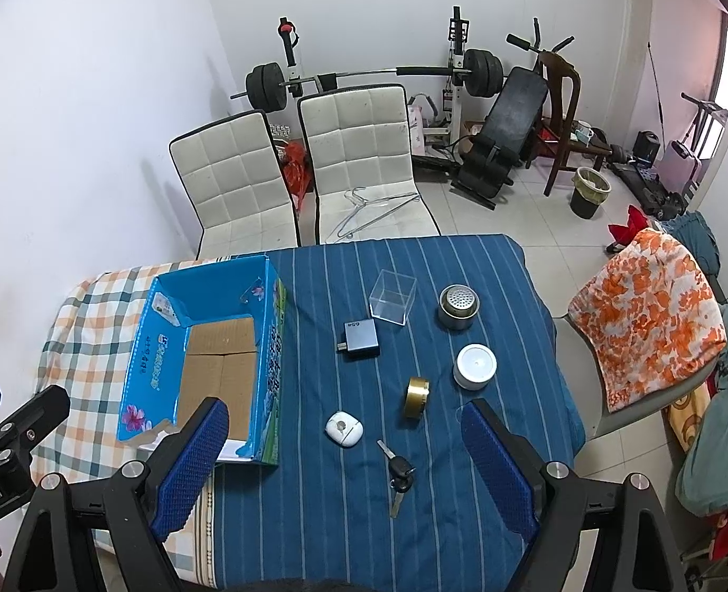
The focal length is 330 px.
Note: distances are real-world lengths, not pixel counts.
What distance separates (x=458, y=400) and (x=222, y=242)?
107.2 centimetres

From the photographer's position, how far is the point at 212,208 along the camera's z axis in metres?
1.197

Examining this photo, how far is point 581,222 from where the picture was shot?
67.59 inches

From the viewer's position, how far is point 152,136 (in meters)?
1.029

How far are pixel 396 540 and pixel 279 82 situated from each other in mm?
2056

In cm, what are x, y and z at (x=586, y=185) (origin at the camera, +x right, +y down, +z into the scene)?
(133.8, -66.9, 153.9)

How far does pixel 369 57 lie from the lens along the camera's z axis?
1.758 m

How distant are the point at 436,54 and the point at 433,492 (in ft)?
7.829

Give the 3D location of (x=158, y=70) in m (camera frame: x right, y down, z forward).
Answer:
(-0.885, -1.029, 0.975)

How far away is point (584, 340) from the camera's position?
0.835 m

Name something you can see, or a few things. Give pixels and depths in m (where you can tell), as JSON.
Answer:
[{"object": "grey charger", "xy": [358, 341], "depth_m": 0.536}, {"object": "brass ring", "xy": [416, 396]}, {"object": "open blue cardboard box", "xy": [269, 344], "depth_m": 0.475}, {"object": "clear plastic cube", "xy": [392, 297]}, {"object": "white earbud case", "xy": [344, 428], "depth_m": 0.463}, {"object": "metal strainer cup", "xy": [458, 307], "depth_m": 0.530}]

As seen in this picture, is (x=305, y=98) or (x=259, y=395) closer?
(x=259, y=395)

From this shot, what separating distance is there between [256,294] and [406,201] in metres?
0.815

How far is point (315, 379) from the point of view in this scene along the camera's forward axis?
0.528m

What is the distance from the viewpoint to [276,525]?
15.43 inches

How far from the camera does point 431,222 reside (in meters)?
1.138

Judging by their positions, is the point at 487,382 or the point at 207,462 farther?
the point at 487,382

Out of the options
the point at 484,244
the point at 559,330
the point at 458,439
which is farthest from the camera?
the point at 559,330
